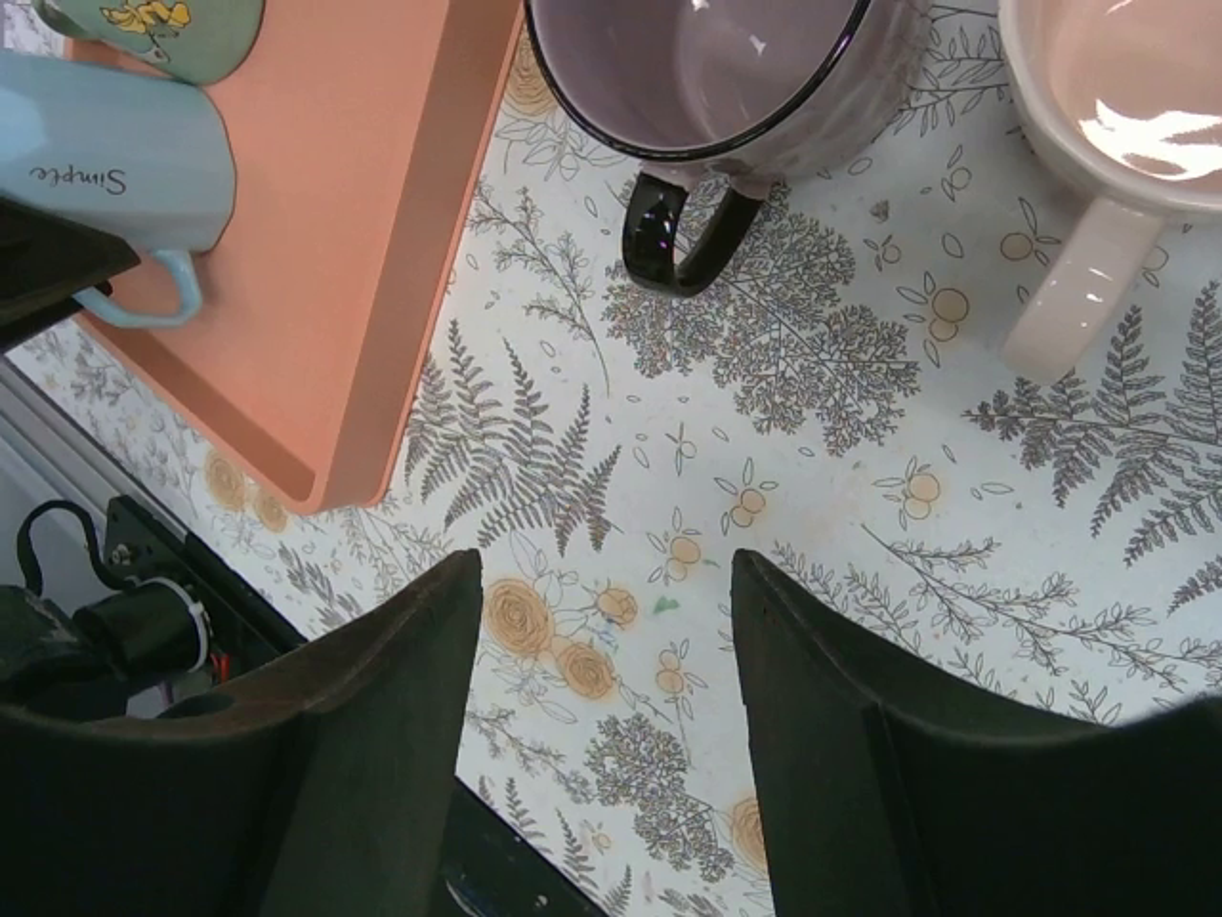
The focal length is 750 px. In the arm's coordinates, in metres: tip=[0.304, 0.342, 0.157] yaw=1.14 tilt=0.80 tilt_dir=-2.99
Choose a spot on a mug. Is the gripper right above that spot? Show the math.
Mug: pixel (749, 90)
Going straight down, the gripper lands at: (805, 442)
Error right in the image: about -0.023 m
Error up in the image: about 0.117 m
Image right, in the arm's axes = (cos(yaw), sin(yaw)) = (cos(1.14), sin(1.14)) = (0.418, 0.909)
Image up, in the arm's axes = (-sin(yaw), cos(yaw)) = (-0.909, 0.418)
Move = error right * image right + error up * image up = -0.023 * (0.418, 0.909) + 0.117 * (-0.909, 0.418) = (-0.116, 0.028) m
New position = tip + move = (0.304, 0.342) + (-0.116, 0.028) = (0.188, 0.370) m
Length of the move = sqrt((-0.116)^2 + 0.028^2) = 0.119 m
Lined up (within 0.02 m)? 0.119 >= 0.02, so no
